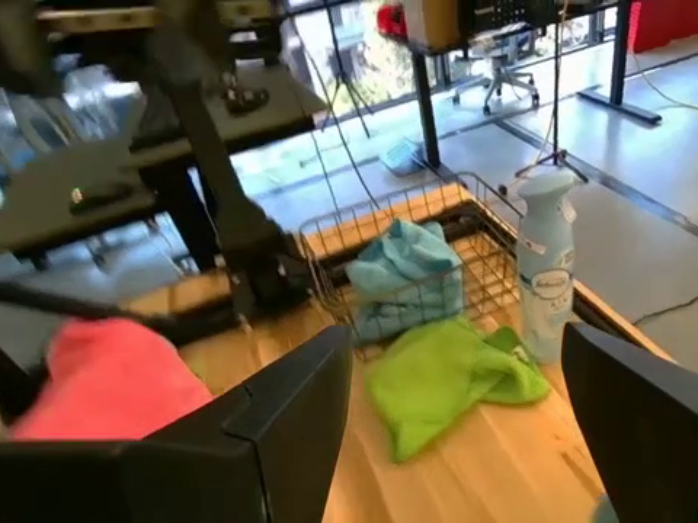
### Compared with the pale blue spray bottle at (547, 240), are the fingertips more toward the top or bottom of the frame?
bottom

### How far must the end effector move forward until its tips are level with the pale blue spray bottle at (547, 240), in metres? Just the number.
0.349

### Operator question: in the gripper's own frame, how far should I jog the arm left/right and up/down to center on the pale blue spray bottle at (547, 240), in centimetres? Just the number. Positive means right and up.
(11.6, -8.9)

